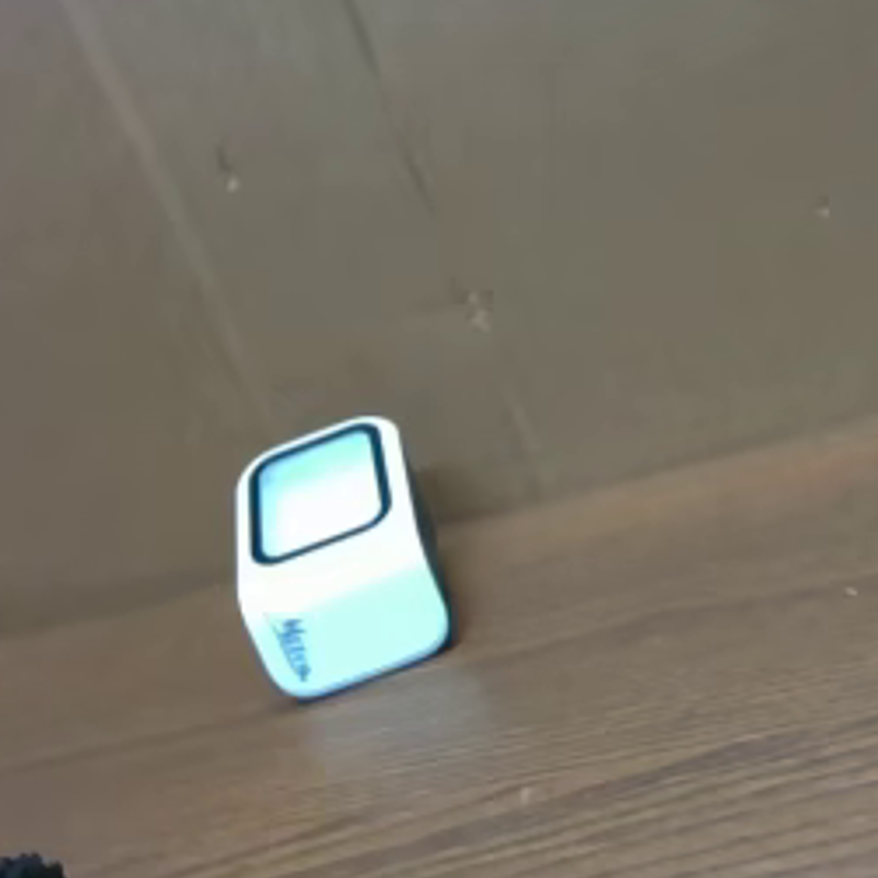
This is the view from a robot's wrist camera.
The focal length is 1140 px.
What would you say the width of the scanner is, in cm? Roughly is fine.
9
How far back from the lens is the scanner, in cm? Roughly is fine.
53
